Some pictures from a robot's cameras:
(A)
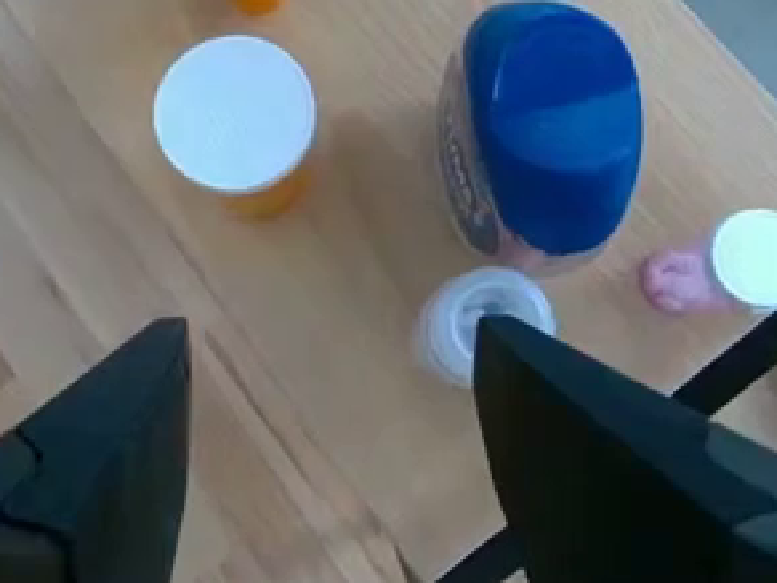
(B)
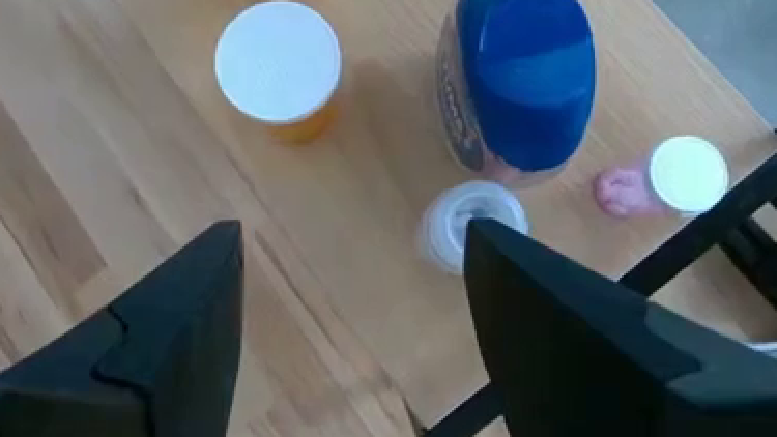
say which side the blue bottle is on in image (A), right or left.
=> right
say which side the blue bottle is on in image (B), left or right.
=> right
